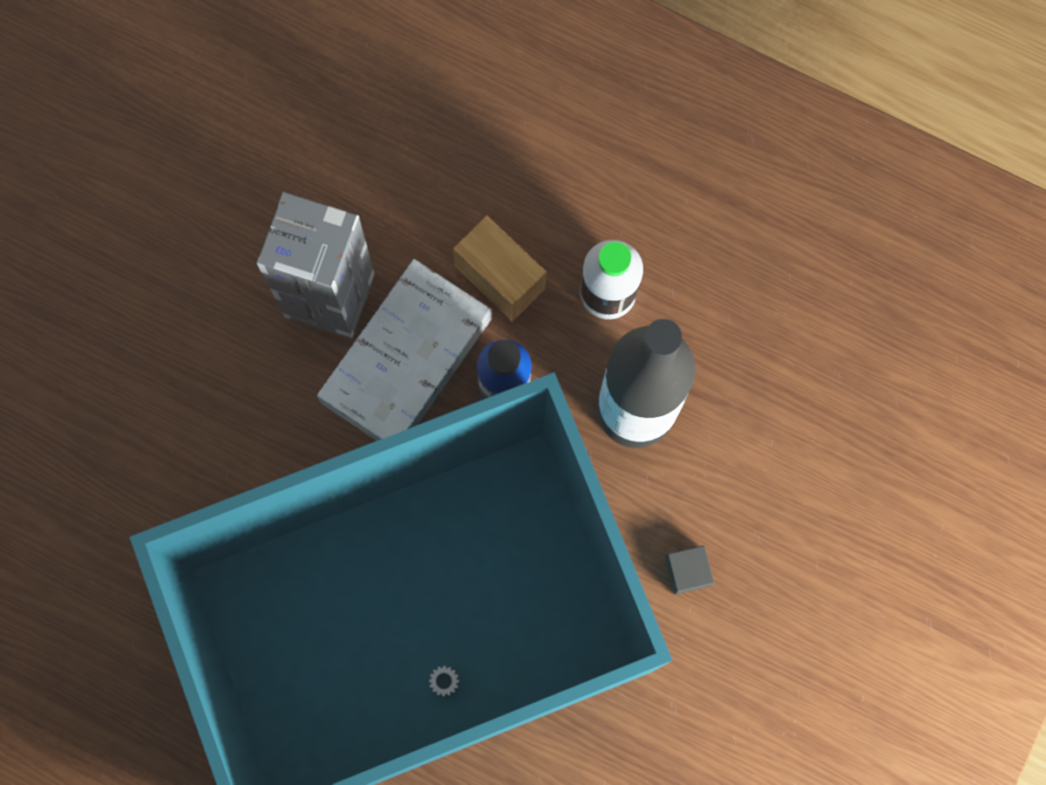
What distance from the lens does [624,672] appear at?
1.404m

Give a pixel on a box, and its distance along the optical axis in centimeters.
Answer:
(405, 354), 164.2 centimeters

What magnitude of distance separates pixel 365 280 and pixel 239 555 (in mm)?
290

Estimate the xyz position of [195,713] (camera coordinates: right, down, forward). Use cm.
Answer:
(-26.6, 26.1, 139.4)

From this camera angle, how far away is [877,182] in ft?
5.654

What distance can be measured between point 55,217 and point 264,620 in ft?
1.495

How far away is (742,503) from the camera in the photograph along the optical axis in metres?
1.656

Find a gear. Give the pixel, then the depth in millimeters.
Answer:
(438, 674), 1600 millimeters

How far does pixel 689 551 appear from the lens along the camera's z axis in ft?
5.311

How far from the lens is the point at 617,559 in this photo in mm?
1428

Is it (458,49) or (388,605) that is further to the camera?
(458,49)

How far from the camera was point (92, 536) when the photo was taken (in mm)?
1643

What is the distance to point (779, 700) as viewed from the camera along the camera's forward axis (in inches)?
63.68

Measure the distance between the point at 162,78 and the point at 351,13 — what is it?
8.00 inches

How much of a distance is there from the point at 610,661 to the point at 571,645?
0.132 ft

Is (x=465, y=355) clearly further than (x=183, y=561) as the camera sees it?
Yes

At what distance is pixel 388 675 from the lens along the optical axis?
1616mm

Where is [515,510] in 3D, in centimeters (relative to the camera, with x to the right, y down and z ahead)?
(-0.7, 11.4, 164.9)
